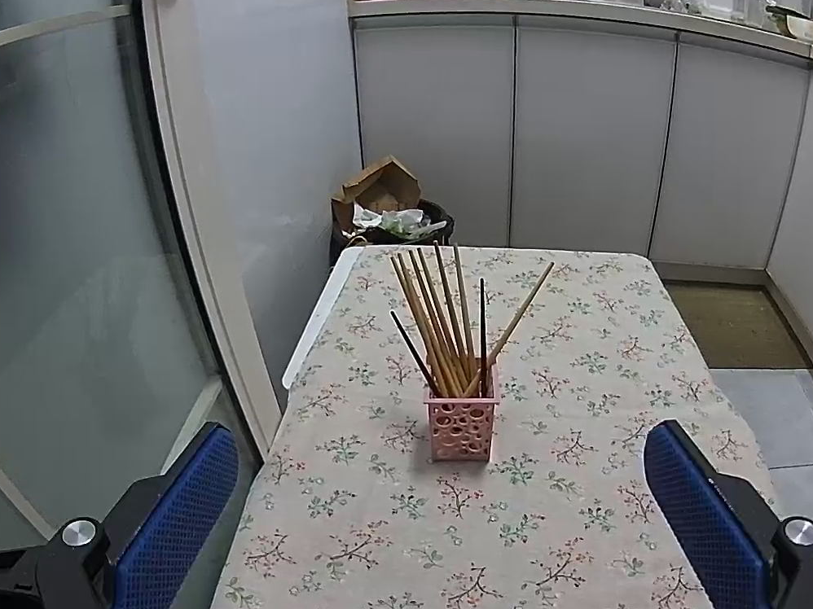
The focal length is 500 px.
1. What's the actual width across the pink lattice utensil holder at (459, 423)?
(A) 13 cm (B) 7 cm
B
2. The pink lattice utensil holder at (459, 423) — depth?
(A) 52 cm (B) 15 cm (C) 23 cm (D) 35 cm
A
